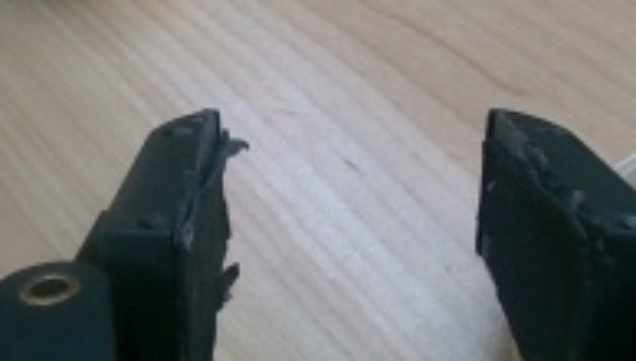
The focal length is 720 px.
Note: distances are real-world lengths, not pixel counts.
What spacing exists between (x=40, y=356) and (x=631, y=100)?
0.173 meters

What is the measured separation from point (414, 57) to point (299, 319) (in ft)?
0.269

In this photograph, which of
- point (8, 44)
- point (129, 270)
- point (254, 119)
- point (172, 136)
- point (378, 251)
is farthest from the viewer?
point (8, 44)

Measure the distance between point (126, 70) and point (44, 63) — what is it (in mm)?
27

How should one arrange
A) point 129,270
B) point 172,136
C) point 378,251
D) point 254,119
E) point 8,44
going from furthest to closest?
1. point 8,44
2. point 254,119
3. point 378,251
4. point 172,136
5. point 129,270

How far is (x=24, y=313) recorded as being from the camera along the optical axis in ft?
0.214

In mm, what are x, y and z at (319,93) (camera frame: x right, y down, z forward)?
(0, -25, 201)

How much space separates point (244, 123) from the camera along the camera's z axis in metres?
0.198

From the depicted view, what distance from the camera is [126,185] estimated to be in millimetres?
81

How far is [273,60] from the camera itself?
207 mm

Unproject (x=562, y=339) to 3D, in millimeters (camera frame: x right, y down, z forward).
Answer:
(27, 17, 81)

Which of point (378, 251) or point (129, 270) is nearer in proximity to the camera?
point (129, 270)

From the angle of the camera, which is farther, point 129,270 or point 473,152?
point 473,152

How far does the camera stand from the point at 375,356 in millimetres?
166

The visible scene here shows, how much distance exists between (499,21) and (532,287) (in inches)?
5.34

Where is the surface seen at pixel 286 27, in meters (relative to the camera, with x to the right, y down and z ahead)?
(-0.009, -0.046, 0.212)

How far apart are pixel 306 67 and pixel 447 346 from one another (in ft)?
0.286

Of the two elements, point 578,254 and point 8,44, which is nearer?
point 578,254

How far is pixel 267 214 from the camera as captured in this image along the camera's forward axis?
0.606 ft

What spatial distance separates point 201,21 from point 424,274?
4.07 inches

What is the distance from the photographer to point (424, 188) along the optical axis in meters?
0.184

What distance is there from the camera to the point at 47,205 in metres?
0.191

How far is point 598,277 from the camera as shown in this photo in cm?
7.4
